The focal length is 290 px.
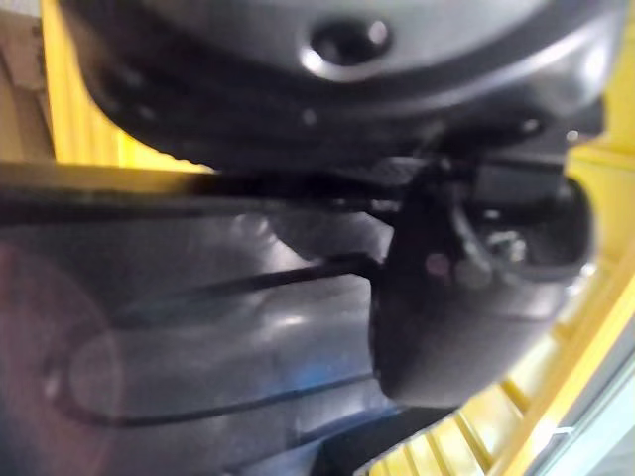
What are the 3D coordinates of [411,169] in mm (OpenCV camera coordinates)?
(17, -18, 64)

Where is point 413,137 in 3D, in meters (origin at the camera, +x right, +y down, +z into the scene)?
(0.014, -0.020, 0.052)

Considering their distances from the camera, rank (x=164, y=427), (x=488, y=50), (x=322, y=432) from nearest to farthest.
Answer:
(x=488, y=50), (x=164, y=427), (x=322, y=432)

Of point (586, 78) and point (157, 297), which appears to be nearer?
point (586, 78)

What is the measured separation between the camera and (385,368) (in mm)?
83

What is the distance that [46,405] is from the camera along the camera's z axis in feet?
0.237

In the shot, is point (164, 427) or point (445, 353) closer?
point (445, 353)

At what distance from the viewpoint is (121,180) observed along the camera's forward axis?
66 millimetres

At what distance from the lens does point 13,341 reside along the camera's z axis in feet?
0.215

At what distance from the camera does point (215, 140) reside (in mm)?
56

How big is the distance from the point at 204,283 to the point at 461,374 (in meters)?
0.070

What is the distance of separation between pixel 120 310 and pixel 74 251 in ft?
0.060

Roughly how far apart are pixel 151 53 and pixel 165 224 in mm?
39

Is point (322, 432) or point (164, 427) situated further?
point (322, 432)

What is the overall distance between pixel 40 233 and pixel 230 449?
0.287 feet

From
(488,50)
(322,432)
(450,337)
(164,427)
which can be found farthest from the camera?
(322,432)

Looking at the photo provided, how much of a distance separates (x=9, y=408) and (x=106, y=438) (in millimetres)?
26

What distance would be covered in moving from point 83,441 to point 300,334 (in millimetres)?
64

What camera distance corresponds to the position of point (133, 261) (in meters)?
0.073

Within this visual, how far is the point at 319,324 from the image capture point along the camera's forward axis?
9.9 cm

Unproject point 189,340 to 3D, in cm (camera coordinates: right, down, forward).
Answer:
(-4.0, 2.5, 8.5)

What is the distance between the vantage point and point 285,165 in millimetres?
59

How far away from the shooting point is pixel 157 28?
0.131 ft
